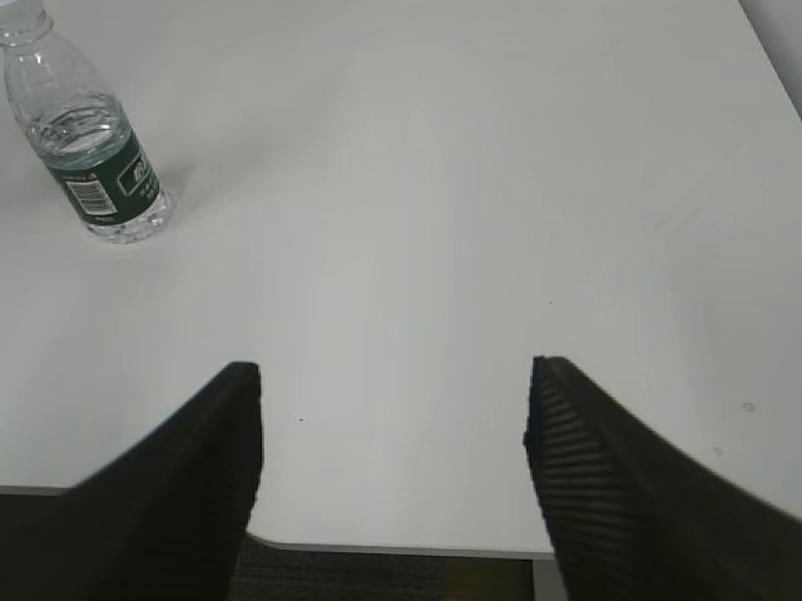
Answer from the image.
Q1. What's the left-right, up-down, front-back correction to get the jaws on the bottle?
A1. 190 millimeters to the left, 4 millimeters up and 285 millimeters forward, relative to the hand.

